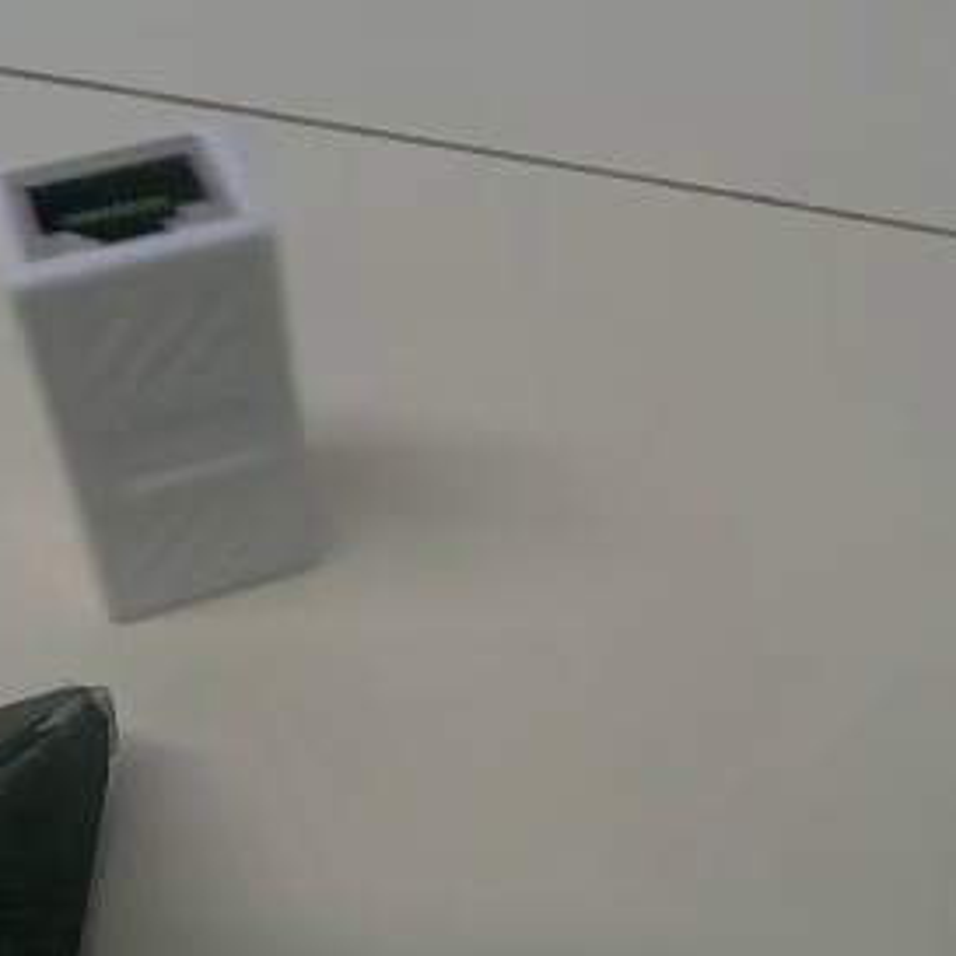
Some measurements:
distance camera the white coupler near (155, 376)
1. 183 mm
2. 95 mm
2
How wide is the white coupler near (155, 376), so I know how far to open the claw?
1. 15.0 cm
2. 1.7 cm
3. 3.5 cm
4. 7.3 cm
2
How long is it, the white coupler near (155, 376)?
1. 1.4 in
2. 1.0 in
1
